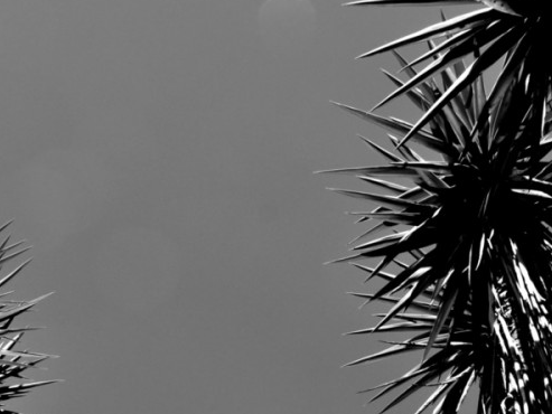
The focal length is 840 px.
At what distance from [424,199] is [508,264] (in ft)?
3.02

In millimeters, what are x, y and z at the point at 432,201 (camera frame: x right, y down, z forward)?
(1237, -33, 6557)

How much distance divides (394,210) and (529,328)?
156cm

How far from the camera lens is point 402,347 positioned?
7241 millimetres

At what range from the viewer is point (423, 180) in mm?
6538

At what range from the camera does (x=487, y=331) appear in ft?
20.4

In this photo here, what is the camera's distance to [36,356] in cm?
782

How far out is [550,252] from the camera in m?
6.25

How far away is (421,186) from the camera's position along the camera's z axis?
6.54 metres

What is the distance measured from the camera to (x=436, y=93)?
7246 millimetres

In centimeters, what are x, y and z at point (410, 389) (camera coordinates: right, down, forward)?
(122, 166, 741)

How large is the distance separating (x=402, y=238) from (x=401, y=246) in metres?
0.07

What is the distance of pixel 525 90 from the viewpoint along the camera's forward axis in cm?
523

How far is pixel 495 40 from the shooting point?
509 centimetres

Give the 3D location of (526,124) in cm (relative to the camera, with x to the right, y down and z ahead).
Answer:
(186, -60, 620)
